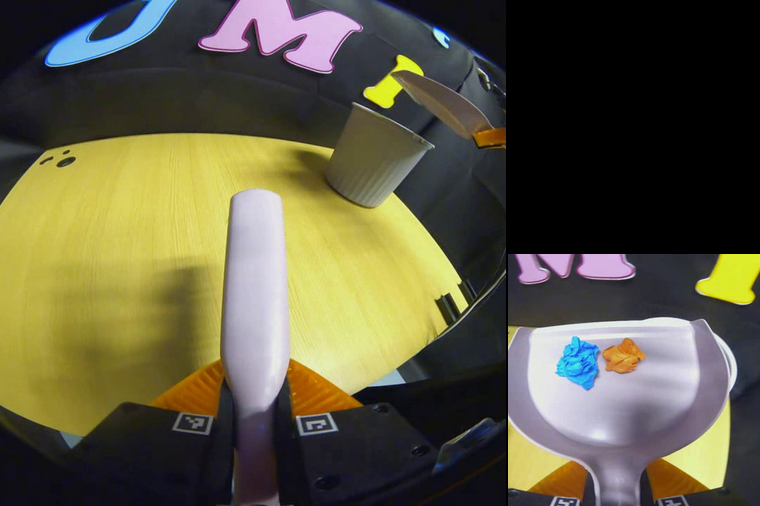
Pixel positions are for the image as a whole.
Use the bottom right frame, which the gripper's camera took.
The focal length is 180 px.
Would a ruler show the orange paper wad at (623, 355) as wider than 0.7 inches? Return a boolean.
true
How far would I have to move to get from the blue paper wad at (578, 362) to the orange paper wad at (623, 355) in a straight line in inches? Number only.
2
